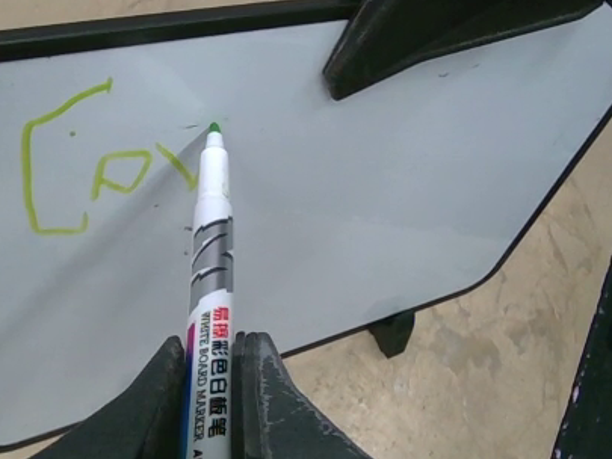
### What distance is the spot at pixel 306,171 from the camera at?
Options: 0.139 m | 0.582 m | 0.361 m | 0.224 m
0.224 m

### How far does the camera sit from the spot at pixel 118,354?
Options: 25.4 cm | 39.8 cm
25.4 cm

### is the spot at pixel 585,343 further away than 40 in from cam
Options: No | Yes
No

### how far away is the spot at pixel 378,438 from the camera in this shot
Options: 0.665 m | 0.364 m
0.364 m

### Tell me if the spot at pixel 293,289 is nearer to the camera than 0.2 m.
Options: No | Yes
No

